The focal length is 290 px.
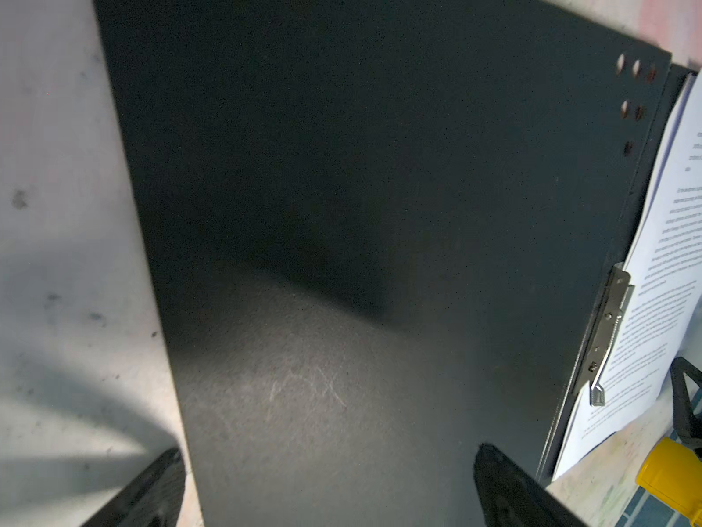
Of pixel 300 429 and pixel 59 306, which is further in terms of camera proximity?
pixel 300 429

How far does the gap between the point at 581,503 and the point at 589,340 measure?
0.31 m

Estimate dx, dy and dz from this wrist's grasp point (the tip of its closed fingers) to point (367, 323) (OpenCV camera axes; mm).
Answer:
(14, -37, 17)

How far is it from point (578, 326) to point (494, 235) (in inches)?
5.12

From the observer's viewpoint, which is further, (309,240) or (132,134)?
(309,240)

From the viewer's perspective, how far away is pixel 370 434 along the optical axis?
0.410 feet

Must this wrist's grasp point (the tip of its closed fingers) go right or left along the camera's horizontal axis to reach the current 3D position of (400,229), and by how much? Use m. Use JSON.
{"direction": "right", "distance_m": 0.025}

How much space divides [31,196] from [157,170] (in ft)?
0.08

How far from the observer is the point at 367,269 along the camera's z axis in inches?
3.98

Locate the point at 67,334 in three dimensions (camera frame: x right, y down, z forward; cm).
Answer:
(-6.8, 1.6, 6.4)

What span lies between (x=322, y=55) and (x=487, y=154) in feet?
0.23

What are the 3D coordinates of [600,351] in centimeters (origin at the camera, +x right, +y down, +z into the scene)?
(18.5, 6.2, 23.1)

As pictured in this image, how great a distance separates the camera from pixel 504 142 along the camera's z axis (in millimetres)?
120

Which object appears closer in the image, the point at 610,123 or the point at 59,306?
the point at 59,306

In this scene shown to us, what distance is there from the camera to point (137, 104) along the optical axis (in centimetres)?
6.1

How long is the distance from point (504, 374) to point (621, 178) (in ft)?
0.39

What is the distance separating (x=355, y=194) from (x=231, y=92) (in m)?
0.04

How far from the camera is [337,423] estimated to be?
0.369 feet

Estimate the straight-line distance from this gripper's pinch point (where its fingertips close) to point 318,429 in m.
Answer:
0.02

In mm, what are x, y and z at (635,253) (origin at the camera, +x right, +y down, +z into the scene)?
(193, -5, 219)

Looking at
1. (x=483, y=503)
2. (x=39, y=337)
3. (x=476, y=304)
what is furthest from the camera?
(x=476, y=304)

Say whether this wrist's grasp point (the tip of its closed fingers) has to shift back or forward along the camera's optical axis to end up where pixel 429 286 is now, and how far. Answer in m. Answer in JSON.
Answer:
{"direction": "forward", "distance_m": 0.029}

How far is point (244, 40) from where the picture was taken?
0.228ft

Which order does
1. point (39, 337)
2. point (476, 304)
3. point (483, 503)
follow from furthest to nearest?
point (476, 304) > point (483, 503) > point (39, 337)

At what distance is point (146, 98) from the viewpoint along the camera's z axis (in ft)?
0.20

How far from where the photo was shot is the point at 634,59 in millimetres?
152

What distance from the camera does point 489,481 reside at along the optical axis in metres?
0.08
